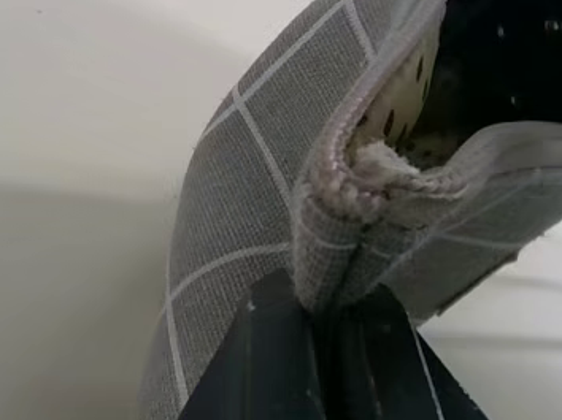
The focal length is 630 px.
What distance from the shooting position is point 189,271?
0.426ft

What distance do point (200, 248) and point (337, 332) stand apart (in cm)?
6.3

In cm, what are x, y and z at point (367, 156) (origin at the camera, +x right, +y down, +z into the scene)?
(0.9, -0.6, 6.9)

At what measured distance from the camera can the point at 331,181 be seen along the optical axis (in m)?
0.07

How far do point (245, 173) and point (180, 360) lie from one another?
0.04 metres

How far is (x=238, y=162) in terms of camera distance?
13.3 centimetres

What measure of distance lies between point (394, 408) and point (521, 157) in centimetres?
4.8

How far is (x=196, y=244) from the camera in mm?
133

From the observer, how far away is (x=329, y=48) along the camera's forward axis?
5.10 inches

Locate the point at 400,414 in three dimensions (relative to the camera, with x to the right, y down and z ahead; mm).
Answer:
(12, 21, 62)

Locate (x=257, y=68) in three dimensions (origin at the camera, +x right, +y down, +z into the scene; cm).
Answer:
(-0.5, -3.2, 14.4)

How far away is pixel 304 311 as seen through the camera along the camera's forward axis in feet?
0.24

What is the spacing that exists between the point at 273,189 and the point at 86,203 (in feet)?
0.23

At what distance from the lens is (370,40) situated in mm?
123

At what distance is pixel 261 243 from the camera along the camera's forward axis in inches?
4.65

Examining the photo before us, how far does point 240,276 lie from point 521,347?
0.476 feet

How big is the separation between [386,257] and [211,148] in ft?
0.27

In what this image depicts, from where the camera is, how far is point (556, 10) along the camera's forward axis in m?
0.14
